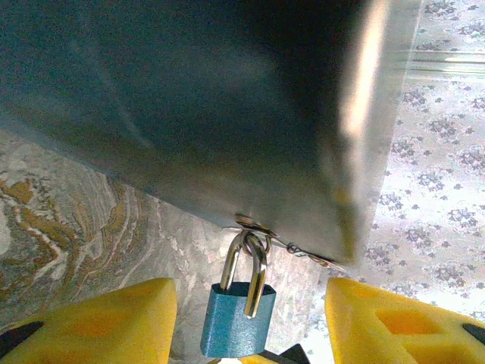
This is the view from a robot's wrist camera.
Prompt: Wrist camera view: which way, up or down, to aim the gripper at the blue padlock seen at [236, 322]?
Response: down

